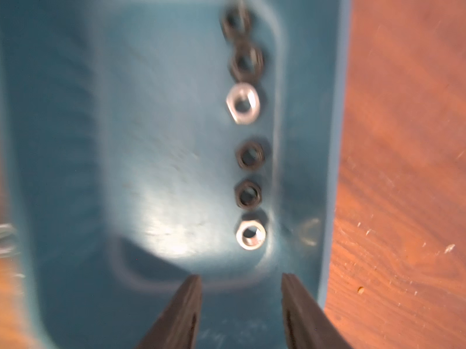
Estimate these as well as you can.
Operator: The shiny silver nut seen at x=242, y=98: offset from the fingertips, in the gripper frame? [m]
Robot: 0.001 m right; 0.069 m up; 0.111 m forward.
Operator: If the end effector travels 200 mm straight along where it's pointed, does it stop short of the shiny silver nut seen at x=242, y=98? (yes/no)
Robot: no
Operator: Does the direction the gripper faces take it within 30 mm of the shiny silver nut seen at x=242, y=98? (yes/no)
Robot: no
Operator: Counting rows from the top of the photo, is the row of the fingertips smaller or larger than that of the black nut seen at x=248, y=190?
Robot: Larger.
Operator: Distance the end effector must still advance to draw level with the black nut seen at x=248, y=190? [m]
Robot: Roughly 0.086 m.
